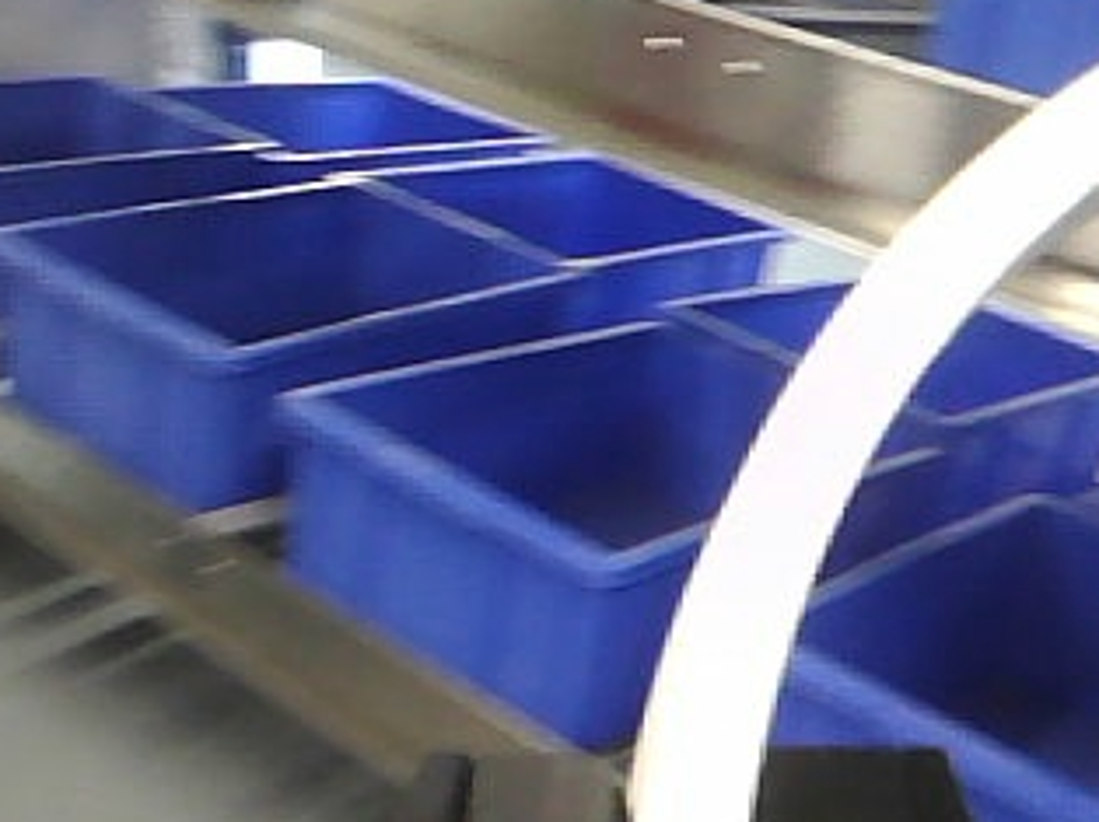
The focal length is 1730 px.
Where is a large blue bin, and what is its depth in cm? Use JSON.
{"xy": [159, 327], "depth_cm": 148.1}
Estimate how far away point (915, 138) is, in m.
0.944
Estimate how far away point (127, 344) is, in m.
1.541
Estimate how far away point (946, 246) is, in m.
0.114
